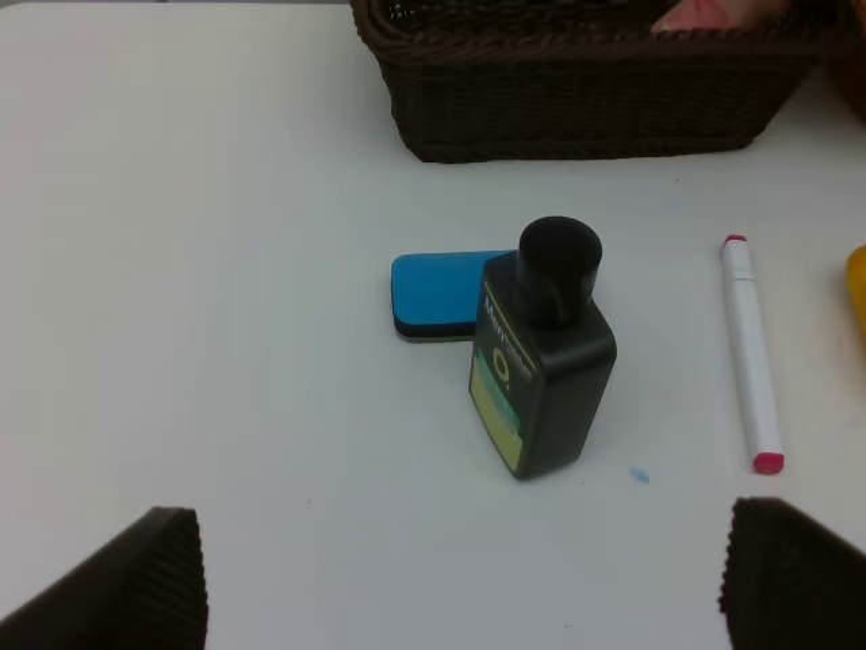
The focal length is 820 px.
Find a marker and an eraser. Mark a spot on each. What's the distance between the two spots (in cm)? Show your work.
Marker: at (751, 355), depth ≈ 43.5 cm
Eraser: at (440, 293), depth ≈ 44.5 cm
Offset in the image plane ≈ 16.7 cm
Depth offset = 44.5 - 43.5 = 1.0 cm
Straight-line distance = sqrt(offset in the image plane^2 + depth offset^2) = sqrt(16.7^2 + 1.0^2) = 16.7 cm
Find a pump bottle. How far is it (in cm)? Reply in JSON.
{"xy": [541, 358], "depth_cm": 32.3}
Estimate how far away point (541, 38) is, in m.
0.44
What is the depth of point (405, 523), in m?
0.39
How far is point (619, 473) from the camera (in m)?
0.41
